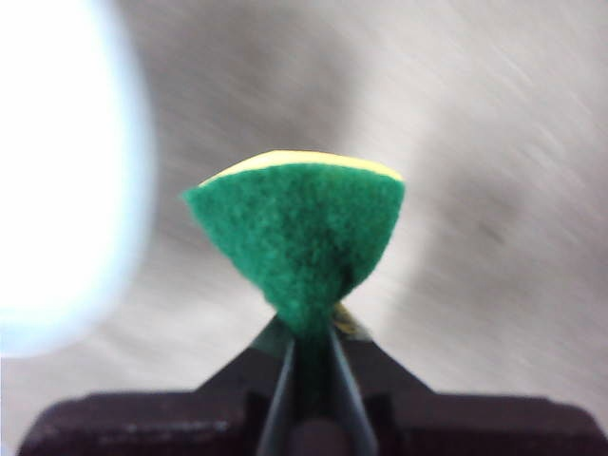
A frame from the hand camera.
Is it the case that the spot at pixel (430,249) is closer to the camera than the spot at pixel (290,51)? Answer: Yes
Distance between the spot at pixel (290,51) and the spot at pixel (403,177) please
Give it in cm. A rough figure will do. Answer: roughly 11 centimetres
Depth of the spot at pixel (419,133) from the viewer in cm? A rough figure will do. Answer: 25 centimetres from the camera.
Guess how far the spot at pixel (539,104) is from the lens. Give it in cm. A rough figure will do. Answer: It's 23 centimetres away.
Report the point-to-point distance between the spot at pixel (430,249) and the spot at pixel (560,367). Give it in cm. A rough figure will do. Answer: Somewhere around 8 centimetres.
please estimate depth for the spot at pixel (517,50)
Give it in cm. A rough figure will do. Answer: I'd say 24 centimetres.
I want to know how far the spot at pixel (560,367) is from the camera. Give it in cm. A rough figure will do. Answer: 20 centimetres or so.
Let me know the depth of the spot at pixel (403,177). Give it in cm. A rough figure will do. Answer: That's 24 centimetres.
